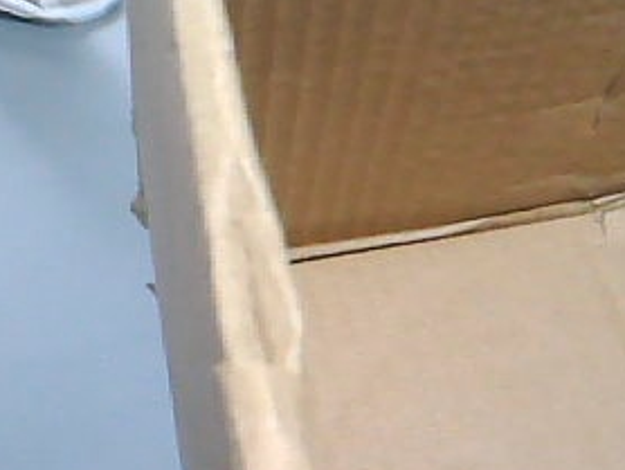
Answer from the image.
> What is the depth value of the point at (158, 223)?
A) 5.2 inches
B) 7.5 inches
B) 7.5 inches
> distance from camera to the point at (603, 194)?
A) 30.8 inches
B) 6.4 inches
C) 2.9 inches
D) 14.0 inches
D) 14.0 inches
> Give me the range from the camera to the point at (522, 356).
A) 13.4 inches
B) 26.5 inches
A) 13.4 inches
> Find the depth of the point at (261, 255).
A) 4.8 inches
B) 2.2 inches
C) 0.5 inches
D) 1.0 inches
A) 4.8 inches
> Does the camera see the point at (255, 194) at a greater distance than the point at (444, 333)?
A) Yes
B) No
B) No
> Give me the range from the camera to the point at (578, 37).
A) 11.7 inches
B) 49.9 inches
C) 5.7 inches
D) 24.2 inches
A) 11.7 inches
